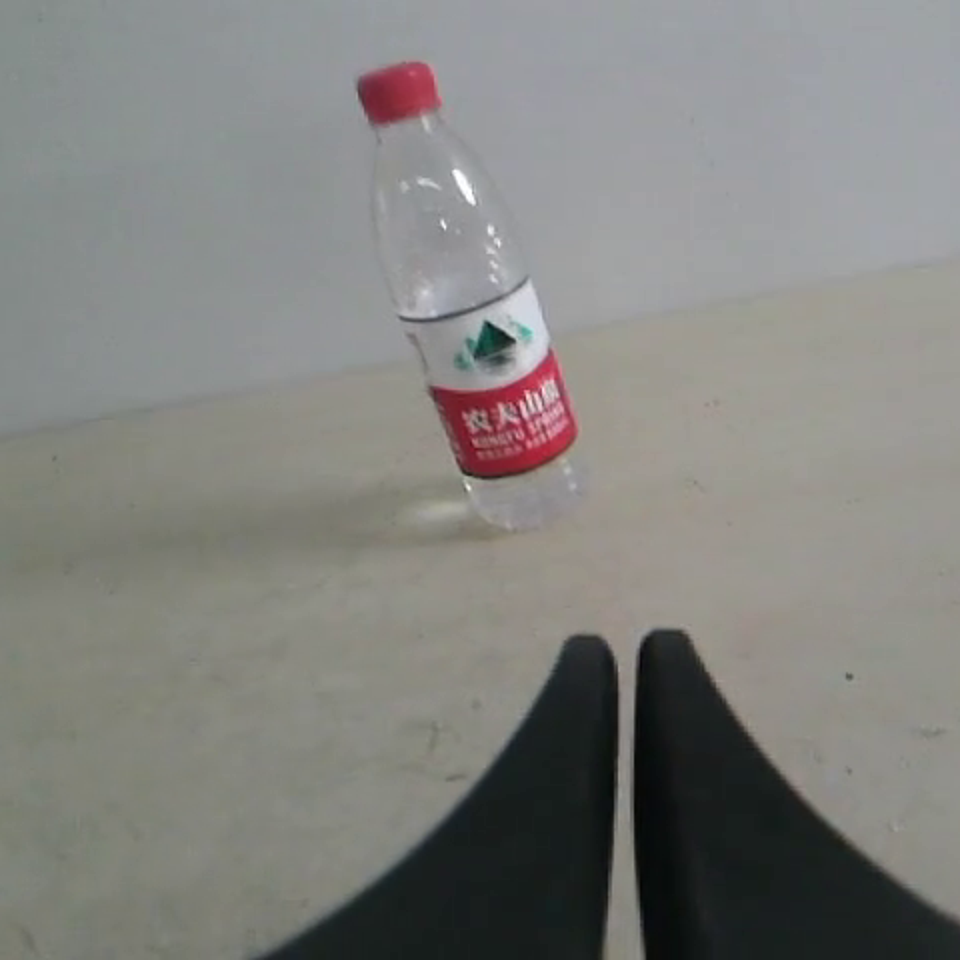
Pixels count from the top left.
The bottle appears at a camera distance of 432 mm.
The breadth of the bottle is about 60 mm.
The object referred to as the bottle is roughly 219 mm long.
